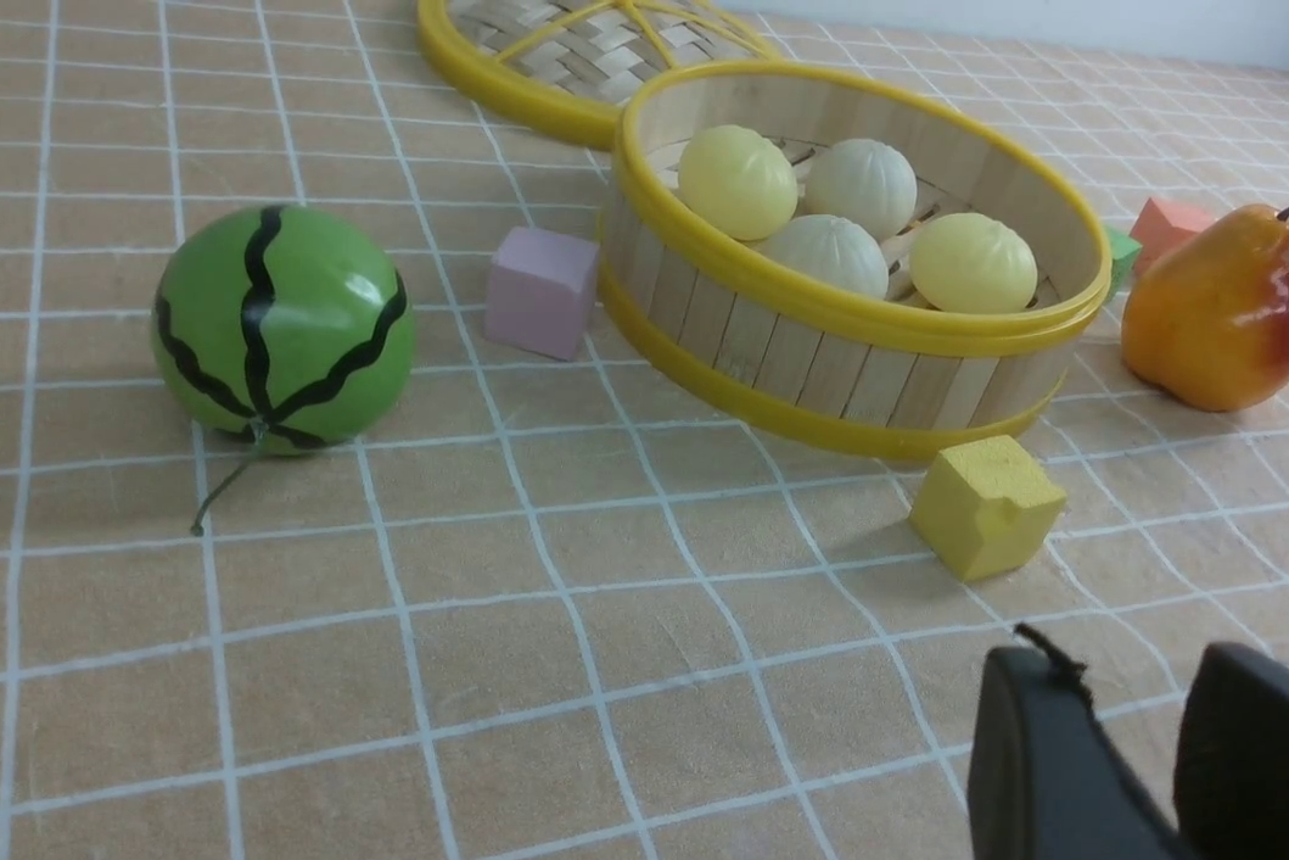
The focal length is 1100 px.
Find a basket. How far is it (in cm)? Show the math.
Location: (883, 379)
Edges: (611, 186), (1076, 340)
Apparent span = √((1076 − 611)² + (340 − 186)²) = 490 px
True span ≈ 19.5 cm
Distance = focal length × true span ÷ apparent span = 1100 × 19.5 ÷ 490 = 43.8 cm
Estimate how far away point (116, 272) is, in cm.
40.8
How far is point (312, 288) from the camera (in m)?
0.319
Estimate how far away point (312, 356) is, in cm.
32.0
